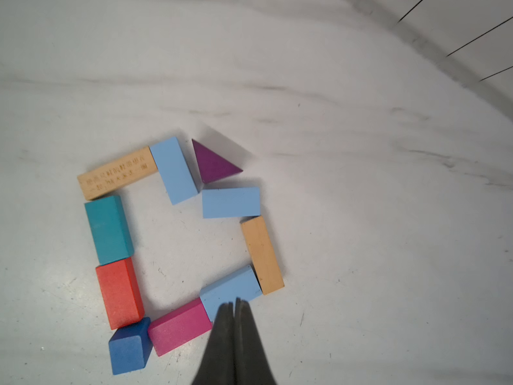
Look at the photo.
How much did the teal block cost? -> The photo can't show what the teal block cost, so I can't tell.
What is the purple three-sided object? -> It is a triangular toy block.
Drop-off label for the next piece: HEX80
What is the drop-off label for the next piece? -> HEX80
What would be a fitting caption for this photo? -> Colourful blocks arranged in a loop
What size is the red block near (119, 291) along its longest edge, in centimeters? Reply in plain English. -> I'd guess 5.8 cm.
Let me know the depth of the red block near (119, 291). (Unit: centimeters) Reply in plain English. -> Estimated at 21.0 cm.
